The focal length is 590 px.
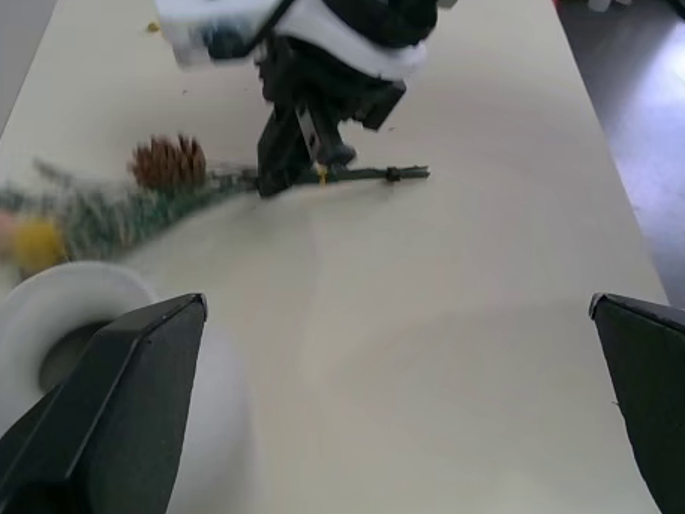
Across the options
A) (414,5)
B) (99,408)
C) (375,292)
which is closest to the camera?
(99,408)

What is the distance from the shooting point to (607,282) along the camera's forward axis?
32.1 centimetres

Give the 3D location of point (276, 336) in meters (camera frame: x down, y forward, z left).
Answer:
(0.040, 0.297, 0.033)

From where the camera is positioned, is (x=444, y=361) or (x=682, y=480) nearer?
(x=682, y=480)

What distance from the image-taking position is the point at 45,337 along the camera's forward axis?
163 mm

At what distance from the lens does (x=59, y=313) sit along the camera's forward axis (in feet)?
0.538

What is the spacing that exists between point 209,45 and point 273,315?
13.4 cm

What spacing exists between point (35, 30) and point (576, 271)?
1.332 ft

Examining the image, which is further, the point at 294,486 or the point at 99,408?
the point at 294,486

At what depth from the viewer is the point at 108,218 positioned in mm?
321

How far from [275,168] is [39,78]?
0.204 meters

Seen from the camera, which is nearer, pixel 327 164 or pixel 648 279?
pixel 327 164

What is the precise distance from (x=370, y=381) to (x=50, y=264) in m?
0.182

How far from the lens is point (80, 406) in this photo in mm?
66

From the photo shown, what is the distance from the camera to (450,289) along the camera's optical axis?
314 millimetres

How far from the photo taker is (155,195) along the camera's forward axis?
32.9cm

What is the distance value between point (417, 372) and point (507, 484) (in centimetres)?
6.5

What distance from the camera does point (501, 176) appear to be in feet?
1.182

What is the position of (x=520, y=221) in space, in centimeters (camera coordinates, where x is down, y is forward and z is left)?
(-2.1, 34.2, -10.3)

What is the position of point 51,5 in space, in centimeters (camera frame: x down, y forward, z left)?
(-19.2, 44.7, 22.1)

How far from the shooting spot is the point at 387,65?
0.843 feet

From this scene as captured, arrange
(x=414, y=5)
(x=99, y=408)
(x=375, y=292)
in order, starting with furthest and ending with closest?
(x=375, y=292) → (x=414, y=5) → (x=99, y=408)

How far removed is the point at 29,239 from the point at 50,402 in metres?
0.290
